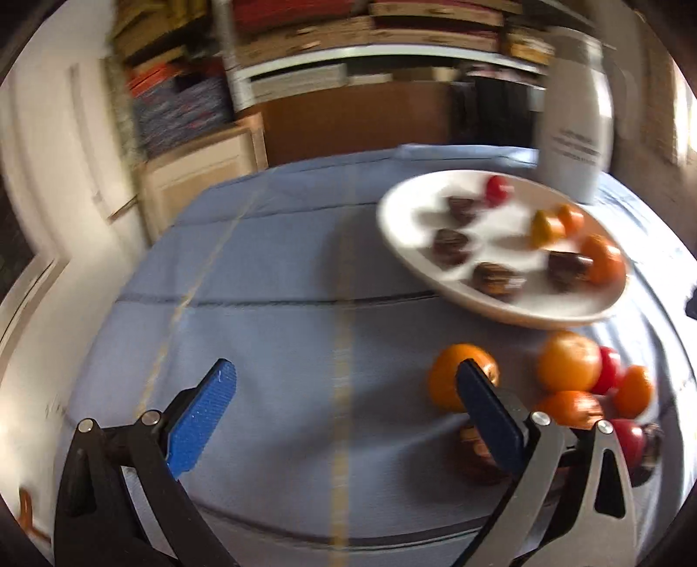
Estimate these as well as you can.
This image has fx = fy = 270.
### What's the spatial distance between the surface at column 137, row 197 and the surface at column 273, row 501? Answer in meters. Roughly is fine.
~1.44m

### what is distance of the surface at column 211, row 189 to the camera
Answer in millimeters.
~479mm

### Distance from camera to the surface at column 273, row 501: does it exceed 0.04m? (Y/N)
Y

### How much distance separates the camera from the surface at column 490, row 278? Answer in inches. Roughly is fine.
~6in

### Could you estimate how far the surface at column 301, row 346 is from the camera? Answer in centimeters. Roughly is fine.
~18cm

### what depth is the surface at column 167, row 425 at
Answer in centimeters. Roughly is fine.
~6cm

